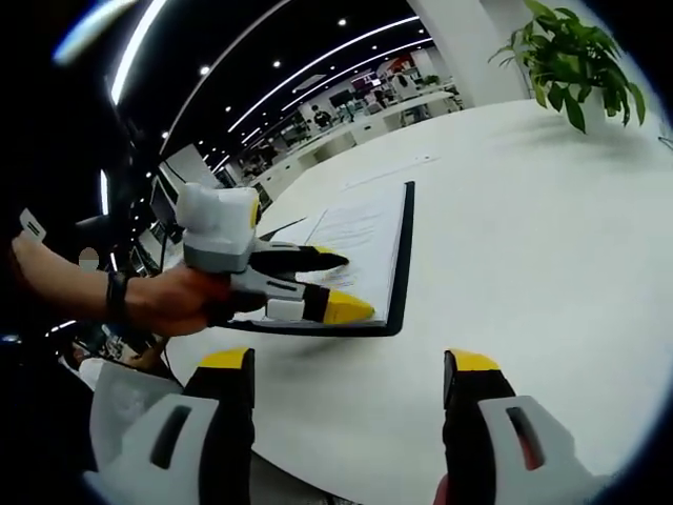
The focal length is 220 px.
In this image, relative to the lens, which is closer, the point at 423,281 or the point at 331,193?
the point at 423,281

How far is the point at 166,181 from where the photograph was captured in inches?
20.03

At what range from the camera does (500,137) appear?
38.4 centimetres

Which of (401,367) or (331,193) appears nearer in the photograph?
(401,367)

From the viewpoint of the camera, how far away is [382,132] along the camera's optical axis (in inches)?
81.69

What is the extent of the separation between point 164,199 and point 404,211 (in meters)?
0.69

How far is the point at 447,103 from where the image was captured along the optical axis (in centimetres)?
358.0

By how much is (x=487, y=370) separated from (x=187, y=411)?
0.10m

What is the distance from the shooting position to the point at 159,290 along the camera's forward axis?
0.15m

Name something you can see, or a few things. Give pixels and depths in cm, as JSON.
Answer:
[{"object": "folder", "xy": [399, 251], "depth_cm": 27.4}]

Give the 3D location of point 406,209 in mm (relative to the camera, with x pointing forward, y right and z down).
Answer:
(341, 98, -76)

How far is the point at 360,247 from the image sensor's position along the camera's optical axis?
0.31 metres

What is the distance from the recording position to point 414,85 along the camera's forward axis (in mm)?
3269

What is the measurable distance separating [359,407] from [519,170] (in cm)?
40.1

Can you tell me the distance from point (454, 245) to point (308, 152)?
2.98 metres

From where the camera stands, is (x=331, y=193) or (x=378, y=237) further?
(x=331, y=193)

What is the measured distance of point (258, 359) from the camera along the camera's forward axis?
254 mm

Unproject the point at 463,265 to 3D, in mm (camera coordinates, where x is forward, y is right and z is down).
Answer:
(208, 123, 9)
